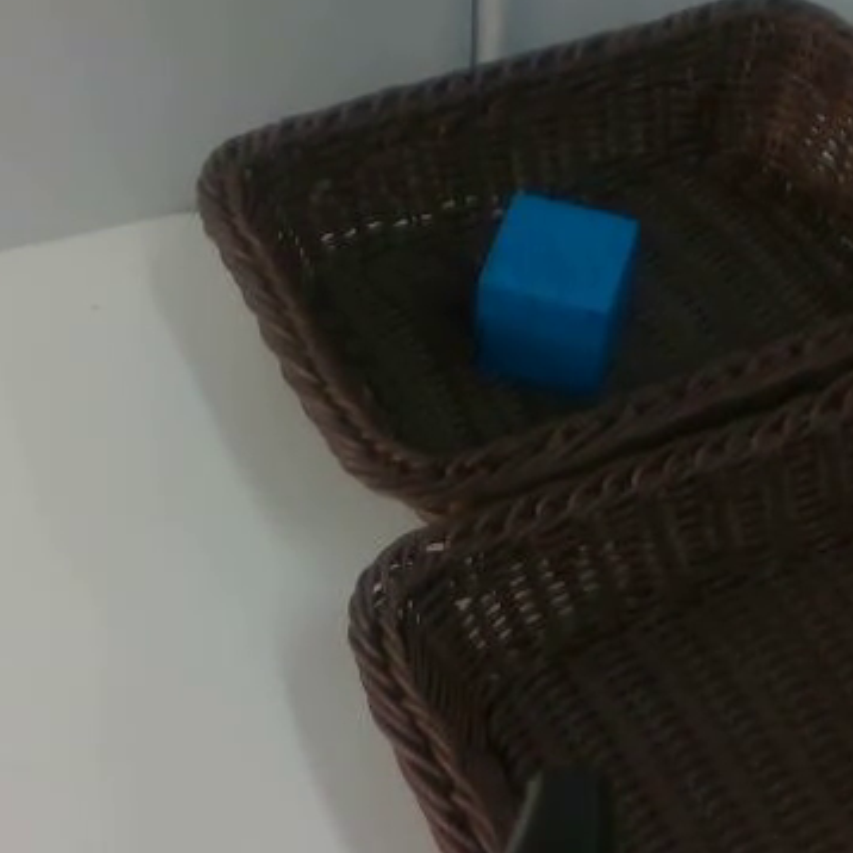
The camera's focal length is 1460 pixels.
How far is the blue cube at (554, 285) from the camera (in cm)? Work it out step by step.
Real size ≈ 6.8 cm
Opposite edges: (530, 381), (574, 206)
Apparent size = √((574 - 530)² + (381 - 206)²) = 180 px
Distance from the camera = focal length × real size / apparent size = 1460 × 6.8 / 180 = 55.2 cm
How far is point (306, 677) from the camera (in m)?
0.501
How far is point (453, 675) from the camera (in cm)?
47.2
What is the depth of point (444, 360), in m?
0.573
